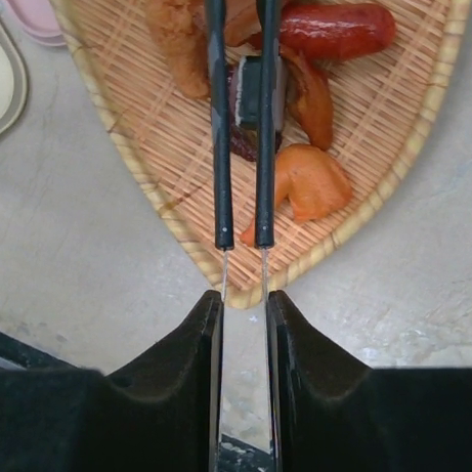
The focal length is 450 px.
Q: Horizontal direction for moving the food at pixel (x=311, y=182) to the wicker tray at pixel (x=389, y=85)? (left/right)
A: Right.
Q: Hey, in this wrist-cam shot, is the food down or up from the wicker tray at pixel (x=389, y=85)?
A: Down.
